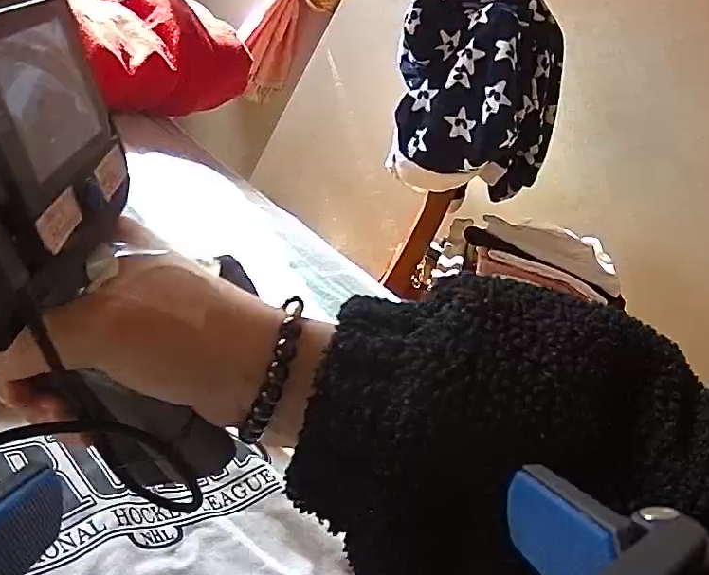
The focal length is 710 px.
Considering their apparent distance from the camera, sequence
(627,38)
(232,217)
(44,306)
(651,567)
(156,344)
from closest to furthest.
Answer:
(651,567)
(44,306)
(156,344)
(232,217)
(627,38)

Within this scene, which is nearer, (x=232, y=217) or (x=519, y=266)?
(x=232, y=217)

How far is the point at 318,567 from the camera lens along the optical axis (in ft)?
1.141

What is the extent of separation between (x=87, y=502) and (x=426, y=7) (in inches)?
41.98

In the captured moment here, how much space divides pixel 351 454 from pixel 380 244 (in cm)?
166.9

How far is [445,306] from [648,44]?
5.014 feet

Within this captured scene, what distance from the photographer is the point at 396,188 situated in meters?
1.872

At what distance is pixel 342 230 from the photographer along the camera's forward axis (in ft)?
6.416

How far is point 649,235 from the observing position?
1537mm

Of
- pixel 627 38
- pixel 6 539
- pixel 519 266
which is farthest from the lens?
pixel 627 38

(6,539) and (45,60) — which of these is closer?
(6,539)

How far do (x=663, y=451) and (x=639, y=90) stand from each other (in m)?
1.506

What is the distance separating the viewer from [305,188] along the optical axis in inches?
79.45

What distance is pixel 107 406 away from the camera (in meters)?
0.234

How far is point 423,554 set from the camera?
0.775 ft

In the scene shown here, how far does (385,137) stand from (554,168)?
475 mm

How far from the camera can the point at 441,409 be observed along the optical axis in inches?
8.87

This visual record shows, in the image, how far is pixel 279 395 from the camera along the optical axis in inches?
9.61

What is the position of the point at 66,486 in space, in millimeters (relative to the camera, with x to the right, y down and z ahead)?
(-133, 93, 303)

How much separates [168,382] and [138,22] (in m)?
0.806

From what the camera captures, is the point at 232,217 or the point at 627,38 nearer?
the point at 232,217

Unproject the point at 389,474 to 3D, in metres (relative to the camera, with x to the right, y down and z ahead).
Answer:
(0.012, 0.061, 0.227)

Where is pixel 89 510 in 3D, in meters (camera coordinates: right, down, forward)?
(-0.120, 0.102, 0.296)
